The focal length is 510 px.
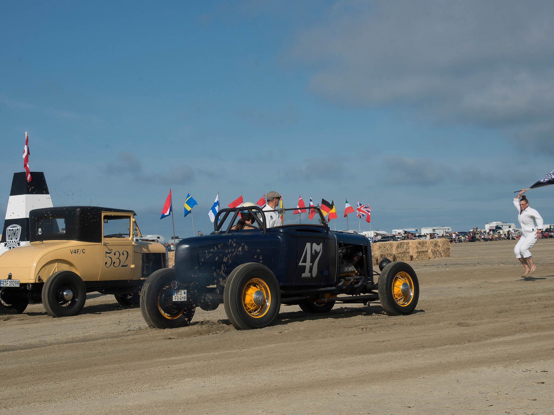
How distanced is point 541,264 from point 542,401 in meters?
16.5

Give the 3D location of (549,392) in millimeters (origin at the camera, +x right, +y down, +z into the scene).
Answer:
(1900, 1296, 3573)

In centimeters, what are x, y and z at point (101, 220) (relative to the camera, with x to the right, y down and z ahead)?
(-364, 28, 1059)

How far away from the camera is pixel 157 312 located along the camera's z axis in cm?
706

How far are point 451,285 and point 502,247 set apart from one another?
102 feet

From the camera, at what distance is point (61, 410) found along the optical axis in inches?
139

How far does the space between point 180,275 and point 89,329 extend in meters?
2.06

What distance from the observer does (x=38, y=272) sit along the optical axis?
9.35m

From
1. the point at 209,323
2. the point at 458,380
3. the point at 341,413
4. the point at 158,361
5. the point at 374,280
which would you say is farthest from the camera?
the point at 374,280

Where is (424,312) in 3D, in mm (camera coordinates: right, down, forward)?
(2284, 1637, 7921)

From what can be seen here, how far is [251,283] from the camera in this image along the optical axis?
6.48 metres

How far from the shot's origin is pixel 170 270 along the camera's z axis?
731 cm

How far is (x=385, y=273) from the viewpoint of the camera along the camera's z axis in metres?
7.67

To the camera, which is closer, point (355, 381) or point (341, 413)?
point (341, 413)

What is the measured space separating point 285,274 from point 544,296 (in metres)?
5.34

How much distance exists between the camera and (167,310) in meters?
7.21

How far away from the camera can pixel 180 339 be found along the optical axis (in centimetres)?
619

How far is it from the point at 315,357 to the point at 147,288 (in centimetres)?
310

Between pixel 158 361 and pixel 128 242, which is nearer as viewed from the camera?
pixel 158 361

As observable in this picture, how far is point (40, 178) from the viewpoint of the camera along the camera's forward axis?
14.6 metres

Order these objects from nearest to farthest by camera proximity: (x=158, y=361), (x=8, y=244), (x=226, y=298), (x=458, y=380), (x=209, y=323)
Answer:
(x=458, y=380) → (x=158, y=361) → (x=226, y=298) → (x=209, y=323) → (x=8, y=244)

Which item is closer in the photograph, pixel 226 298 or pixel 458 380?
pixel 458 380

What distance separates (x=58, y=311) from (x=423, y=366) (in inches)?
282
